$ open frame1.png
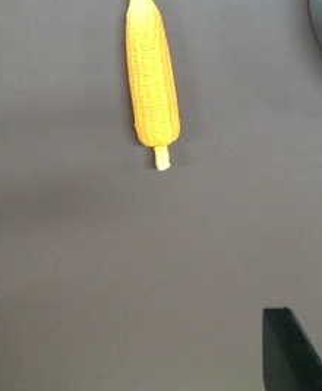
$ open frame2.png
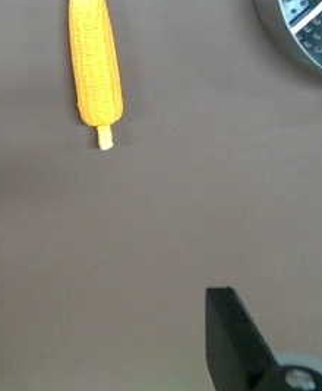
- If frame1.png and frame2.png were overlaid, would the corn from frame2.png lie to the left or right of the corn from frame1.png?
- Left
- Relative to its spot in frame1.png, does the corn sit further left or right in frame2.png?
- Left
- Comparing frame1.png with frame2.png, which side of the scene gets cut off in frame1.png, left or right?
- Right
